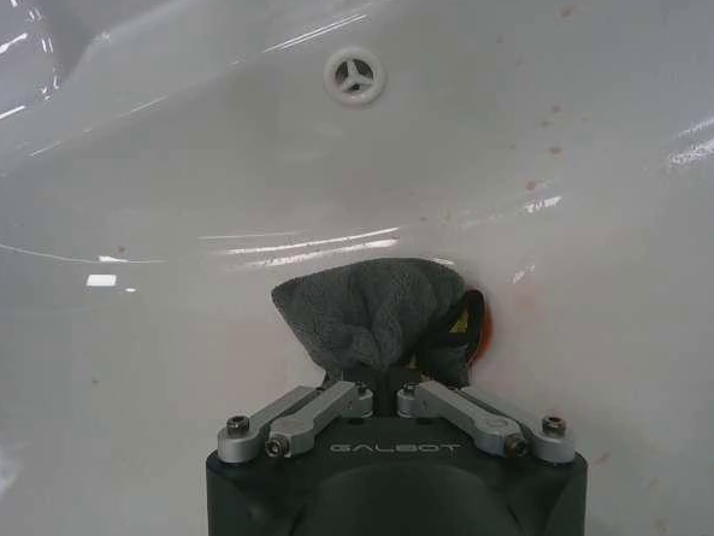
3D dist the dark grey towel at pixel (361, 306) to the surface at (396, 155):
8.9 cm
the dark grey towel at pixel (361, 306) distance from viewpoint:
20.5 cm
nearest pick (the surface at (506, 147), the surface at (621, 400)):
the surface at (621, 400)
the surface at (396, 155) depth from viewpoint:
24.8 cm
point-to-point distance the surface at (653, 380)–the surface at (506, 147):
12.6 cm
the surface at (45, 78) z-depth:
28.1 cm
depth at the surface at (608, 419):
20.7 cm
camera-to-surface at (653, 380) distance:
20.1 cm
